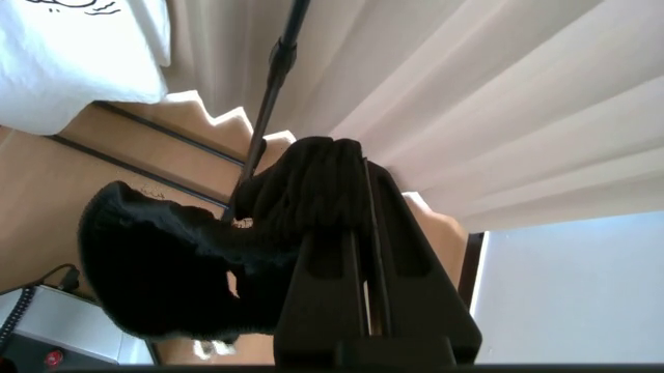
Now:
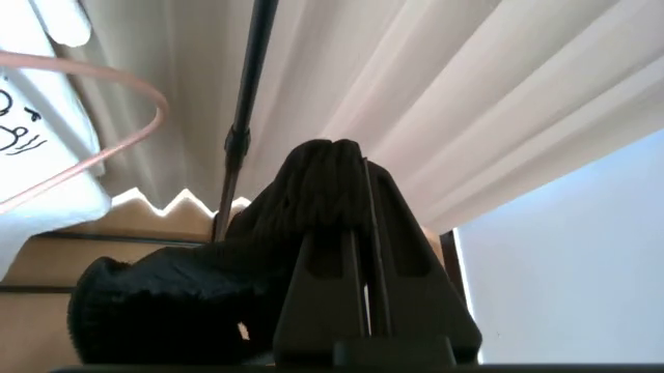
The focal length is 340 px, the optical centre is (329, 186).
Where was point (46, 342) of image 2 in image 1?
[88, 199]
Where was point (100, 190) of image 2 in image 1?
[159, 77]
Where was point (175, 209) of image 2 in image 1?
[226, 123]
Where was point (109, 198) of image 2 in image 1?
[166, 88]
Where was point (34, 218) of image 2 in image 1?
[99, 84]
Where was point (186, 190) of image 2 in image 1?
[240, 108]
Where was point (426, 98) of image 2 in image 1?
[500, 79]
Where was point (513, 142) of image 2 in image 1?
[582, 159]
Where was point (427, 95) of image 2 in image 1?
[502, 75]
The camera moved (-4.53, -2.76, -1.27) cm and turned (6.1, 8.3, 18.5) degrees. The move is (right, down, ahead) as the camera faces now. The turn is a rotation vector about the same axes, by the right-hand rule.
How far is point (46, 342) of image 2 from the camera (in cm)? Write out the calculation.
Match in image 1: (88, 199)
Lens distortion: small
Corrected for the turn = (88, 199) rotated by (-6.1, -8.3, -18.5) degrees = (25, 335)
Shift in x = 25 − 46 = -21 px
Pixels from centre = 25 − 329 = -304 px
Depth = (focal length × move right − pixels from centre × move ahead) / shift = (340 × (-4.53) − (-304) × (-1.27)) / (-21) = (-1540.2 − 386.08) / (-21) = -1926.28 / (-21) = 91.7 cm
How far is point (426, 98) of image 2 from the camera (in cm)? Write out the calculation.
Match in image 1: (500, 79)
Lens distortion: small
Corrected for the turn = (500, 79) rotated by (-6.1, -8.3, -18.5) degrees = (406, 85)
Shift in x = 406 − 426 = -20 px
Pixels from centre = 406 − 329 = 77 px
Depth = (focal length × move right − pixels from centre × move ahead) / shift = (340 × (-4.53) − 77 × (-1.27)) / (-20) = (-1540.2 − (-97.79)) / (-20) = -1442.41 / (-20) = 72.1 cm
